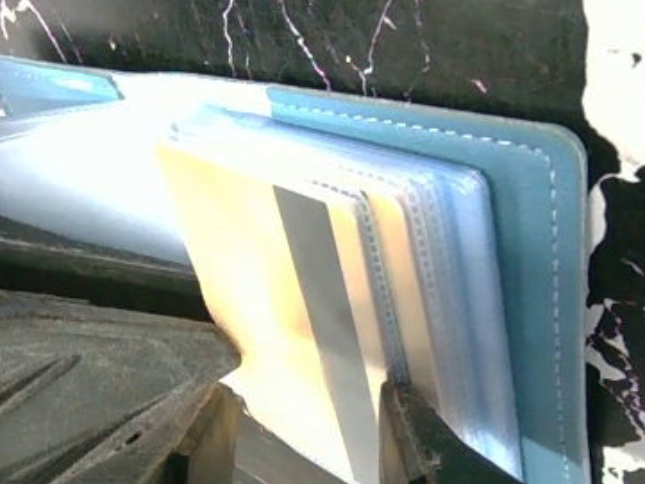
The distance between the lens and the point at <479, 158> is 11.5 centimetres.
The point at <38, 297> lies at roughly 17.1 centimetres from the camera.
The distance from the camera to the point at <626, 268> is 11.2 centimetres.
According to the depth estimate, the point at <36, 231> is 18.8 centimetres from the camera.
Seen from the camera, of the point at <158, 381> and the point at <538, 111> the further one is the point at <158, 381>.
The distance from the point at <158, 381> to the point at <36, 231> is 4.8 centimetres.
